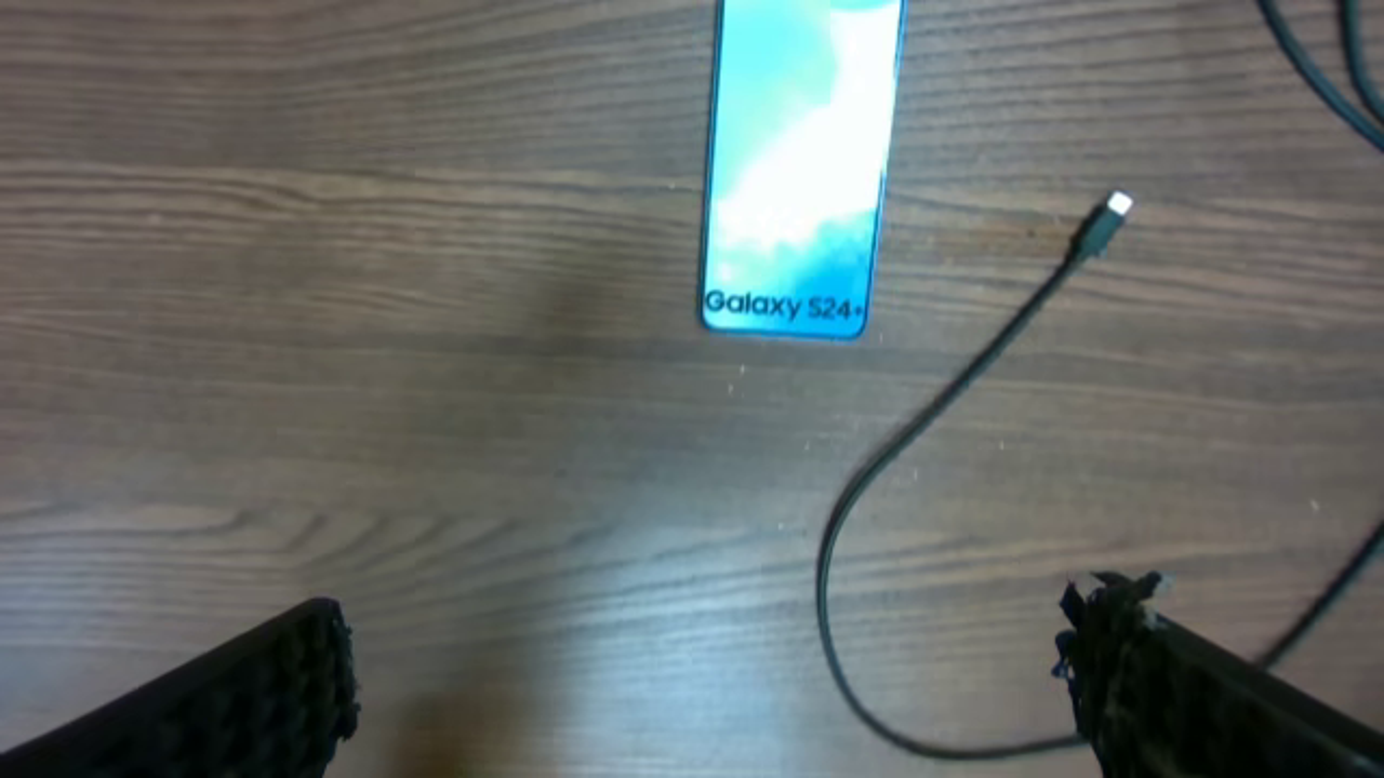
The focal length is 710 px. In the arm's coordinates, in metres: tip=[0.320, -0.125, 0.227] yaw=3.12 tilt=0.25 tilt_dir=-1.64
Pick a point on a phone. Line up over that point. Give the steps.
Phone: pixel (805, 50)
Spot straight below the gripper: (686, 359)
Offset right in the image ≈ 0.047 m
Offset up in the image ≈ 0.131 m
Image right, in the arm's axes = (cos(yaw), sin(yaw)) = (cos(3.12), sin(3.12)) = (-1.000, 0.022)
Image up, in the arm's axes = (-sin(yaw), cos(yaw)) = (-0.022, -1.000)
Move = offset right · image right + offset up · image up = 0.047 · (-1.000, 0.022) + 0.131 · (-0.022, -1.000) = (-0.050, -0.130) m
Goal = tip + move = (0.320, -0.125) + (-0.050, -0.130) = (0.270, -0.255) m
Distance to move = √((-0.050)² + (-0.130)²) = 0.139 m
Lined up before moving (within 0.02 m)? 0.139 ≥ 0.02, so no
